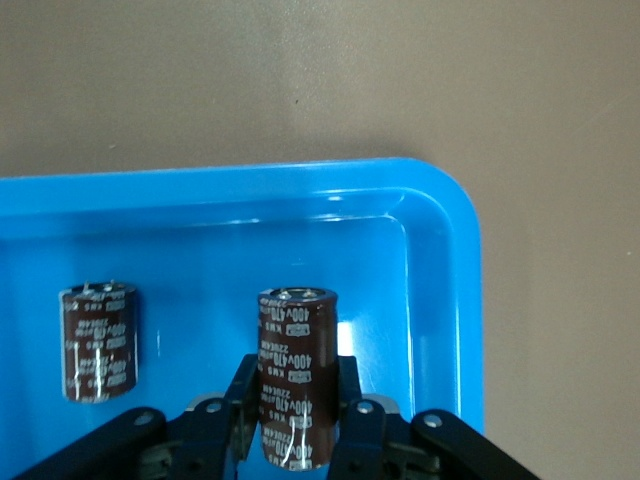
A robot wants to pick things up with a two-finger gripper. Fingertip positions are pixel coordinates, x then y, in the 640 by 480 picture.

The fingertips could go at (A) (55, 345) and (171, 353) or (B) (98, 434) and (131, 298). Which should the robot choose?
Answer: A

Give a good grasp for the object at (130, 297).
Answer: [[58, 333], [166, 332]]

